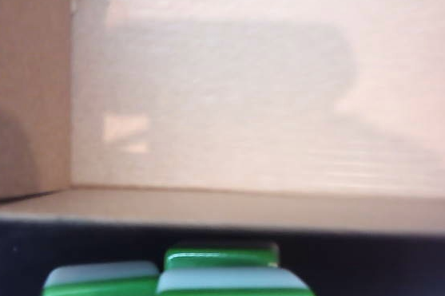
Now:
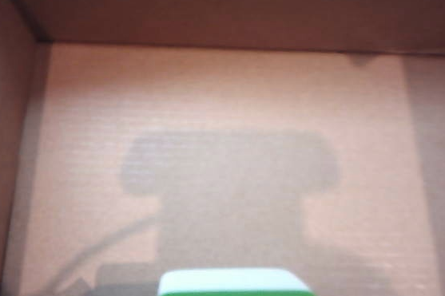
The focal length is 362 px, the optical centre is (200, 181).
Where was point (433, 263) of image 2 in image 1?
out of view
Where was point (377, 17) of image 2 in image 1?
out of view
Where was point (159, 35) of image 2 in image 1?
out of view
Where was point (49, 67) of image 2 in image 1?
out of view
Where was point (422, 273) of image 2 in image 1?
out of view
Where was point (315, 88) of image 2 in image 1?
out of view
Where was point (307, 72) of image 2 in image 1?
out of view
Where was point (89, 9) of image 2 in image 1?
out of view
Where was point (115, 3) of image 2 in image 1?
out of view
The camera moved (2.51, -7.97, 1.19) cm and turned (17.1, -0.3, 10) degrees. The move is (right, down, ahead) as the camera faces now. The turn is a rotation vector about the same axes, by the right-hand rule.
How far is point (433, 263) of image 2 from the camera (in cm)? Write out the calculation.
Match in image 1: out of view, so can't triangulate
Depth ≈ 13.5 cm
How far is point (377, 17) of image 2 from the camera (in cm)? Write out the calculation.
Match in image 1: out of view, so can't triangulate
Depth ≈ 13.1 cm
